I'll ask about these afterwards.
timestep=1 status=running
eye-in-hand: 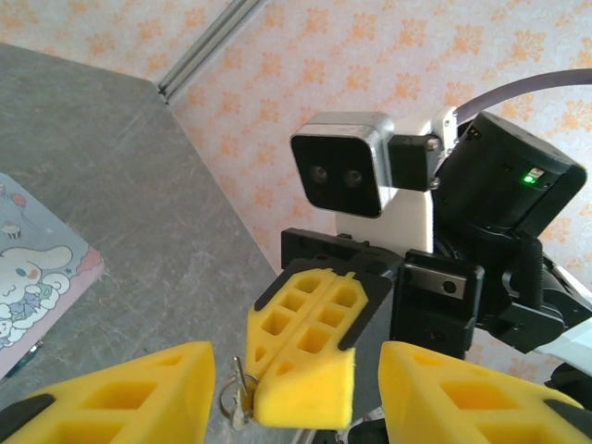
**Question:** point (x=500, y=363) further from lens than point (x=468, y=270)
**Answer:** yes

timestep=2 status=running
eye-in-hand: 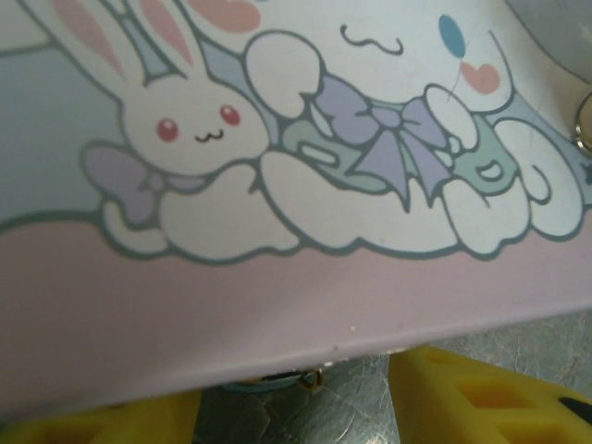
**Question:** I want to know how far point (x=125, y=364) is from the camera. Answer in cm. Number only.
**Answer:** 3.0

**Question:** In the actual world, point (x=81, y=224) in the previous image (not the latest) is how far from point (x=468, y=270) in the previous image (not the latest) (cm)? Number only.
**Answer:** 44.7

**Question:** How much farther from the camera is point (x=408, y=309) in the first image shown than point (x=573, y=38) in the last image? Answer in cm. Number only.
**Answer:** 9.2

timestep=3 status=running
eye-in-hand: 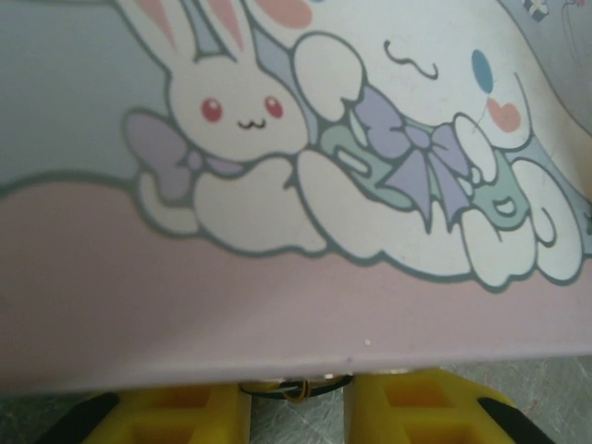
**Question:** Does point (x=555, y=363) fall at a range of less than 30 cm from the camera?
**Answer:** yes

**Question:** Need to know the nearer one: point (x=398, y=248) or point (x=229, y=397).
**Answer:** point (x=398, y=248)

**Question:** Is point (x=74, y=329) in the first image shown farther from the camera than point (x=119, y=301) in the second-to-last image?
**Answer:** yes

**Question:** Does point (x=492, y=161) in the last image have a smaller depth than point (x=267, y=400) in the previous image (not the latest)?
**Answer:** yes

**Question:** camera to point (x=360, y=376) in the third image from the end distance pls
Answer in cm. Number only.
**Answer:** 13.3

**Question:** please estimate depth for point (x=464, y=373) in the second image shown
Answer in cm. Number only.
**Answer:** 7.2

